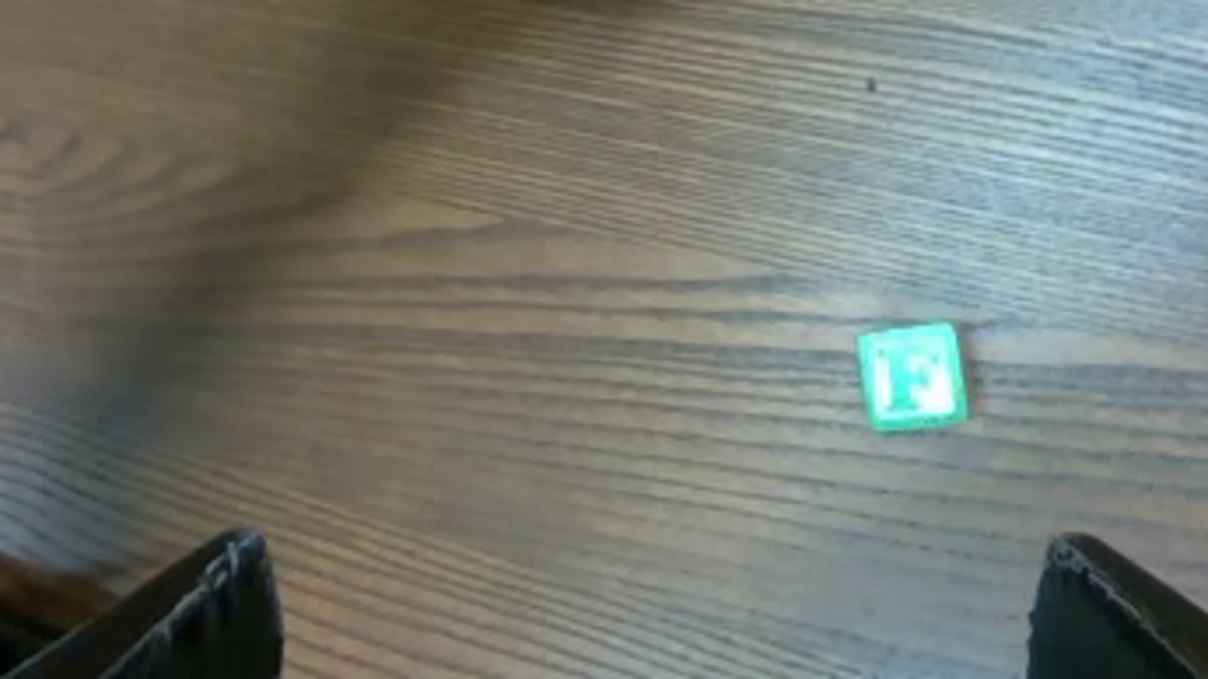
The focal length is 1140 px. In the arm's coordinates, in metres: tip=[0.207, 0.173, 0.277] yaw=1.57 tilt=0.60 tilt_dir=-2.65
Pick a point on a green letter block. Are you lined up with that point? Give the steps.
Green letter block: at (915, 376)
Spot straight below the gripper: (920, 368)
Offset right in the image ~ -0.002 m
Offset up in the image ~ -0.002 m
Image right, in the arm's axes = (cos(yaw), sin(yaw)) = (cos(1.57), sin(1.57)) = (0.001, 1.000)
Image up, in the arm's axes = (-sin(yaw), cos(yaw)) = (-1.000, 0.001)
Move = offset right * image right + offset up * image up = -0.002 * (0.001, 1.000) + (-0.002) * (-1.000, 0.001) = (0.002, -0.002) m
New position = tip + move = (0.207, 0.173) + (0.002, -0.002) = (0.209, 0.171) m
Distance to move = sqrt(0.002**2 + (-0.002)**2) = 0.003 m
Lined up (within 0.02 m)? 0.003 < 0.02, so yes
